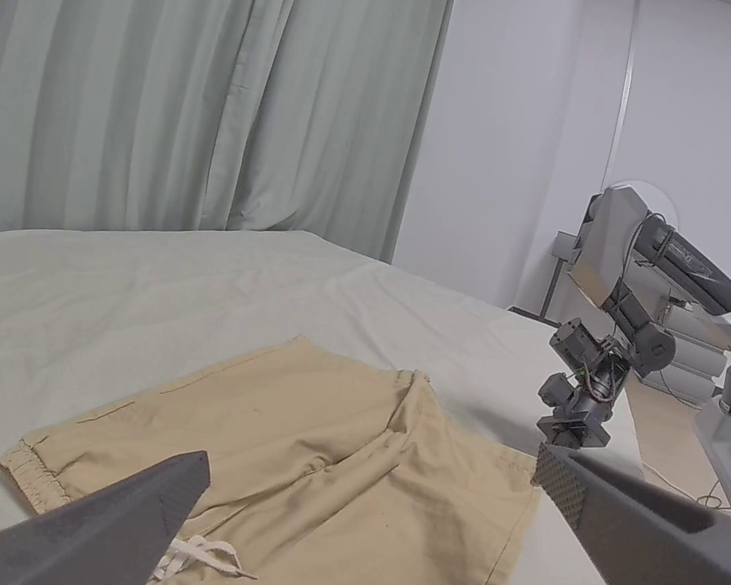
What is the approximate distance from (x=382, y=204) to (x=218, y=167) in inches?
46.68

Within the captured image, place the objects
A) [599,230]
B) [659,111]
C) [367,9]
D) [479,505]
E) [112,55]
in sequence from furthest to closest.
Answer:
1. [659,111]
2. [367,9]
3. [112,55]
4. [599,230]
5. [479,505]

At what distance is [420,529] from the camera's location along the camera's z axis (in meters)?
0.29

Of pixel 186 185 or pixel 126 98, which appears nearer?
pixel 126 98

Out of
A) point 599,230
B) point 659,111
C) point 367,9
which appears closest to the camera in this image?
point 599,230

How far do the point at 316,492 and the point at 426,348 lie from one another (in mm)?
450

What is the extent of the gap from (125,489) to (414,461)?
0.36 metres

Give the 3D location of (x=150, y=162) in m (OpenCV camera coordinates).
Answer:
(-0.731, -0.438, 1.034)

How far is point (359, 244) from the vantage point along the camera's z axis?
2.16 meters

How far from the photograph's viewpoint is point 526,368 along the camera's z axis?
0.72 m

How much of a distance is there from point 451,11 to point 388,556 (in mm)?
2742

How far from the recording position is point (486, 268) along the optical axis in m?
2.15

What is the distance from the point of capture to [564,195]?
234.1cm

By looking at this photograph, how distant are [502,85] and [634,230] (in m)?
2.02

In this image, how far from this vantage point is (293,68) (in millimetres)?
1279

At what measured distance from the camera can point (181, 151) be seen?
44.23 inches

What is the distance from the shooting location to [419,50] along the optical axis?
1881 millimetres

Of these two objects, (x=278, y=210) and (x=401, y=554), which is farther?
(x=278, y=210)

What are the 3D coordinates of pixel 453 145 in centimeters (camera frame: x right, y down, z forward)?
(56.2, -93.8, 210.1)

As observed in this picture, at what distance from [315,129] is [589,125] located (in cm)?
205.4

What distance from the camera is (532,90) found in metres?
1.82

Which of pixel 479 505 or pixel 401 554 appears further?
pixel 479 505

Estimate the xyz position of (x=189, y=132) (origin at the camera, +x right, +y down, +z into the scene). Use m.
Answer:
(-0.633, -0.572, 1.112)
